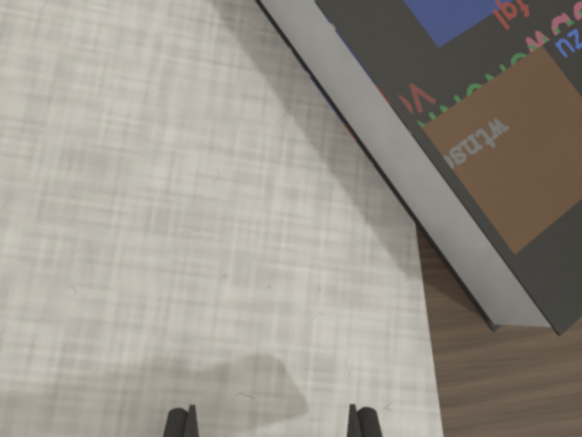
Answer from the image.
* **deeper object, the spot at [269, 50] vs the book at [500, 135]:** spot at [269, 50]
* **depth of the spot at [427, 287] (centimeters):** 16.5
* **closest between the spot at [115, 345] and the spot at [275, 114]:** spot at [115, 345]
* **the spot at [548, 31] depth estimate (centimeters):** 15.8
